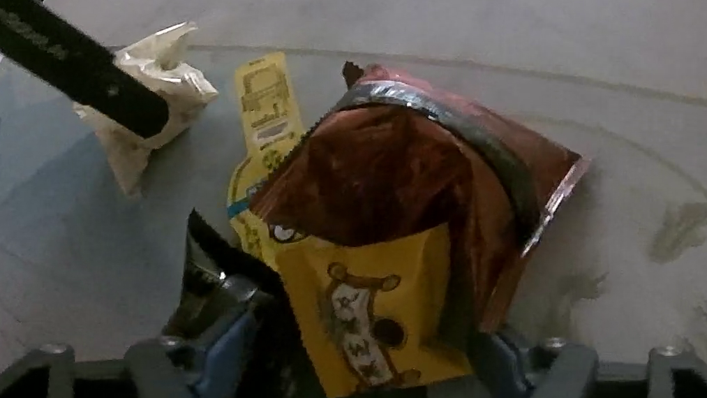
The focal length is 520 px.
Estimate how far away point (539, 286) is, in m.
0.17
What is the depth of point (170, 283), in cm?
22.0
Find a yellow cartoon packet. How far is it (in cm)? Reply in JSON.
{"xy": [367, 306], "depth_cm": 13.0}
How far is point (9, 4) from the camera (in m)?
0.13
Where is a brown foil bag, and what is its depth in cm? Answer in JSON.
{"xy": [402, 158], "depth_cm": 13.2}
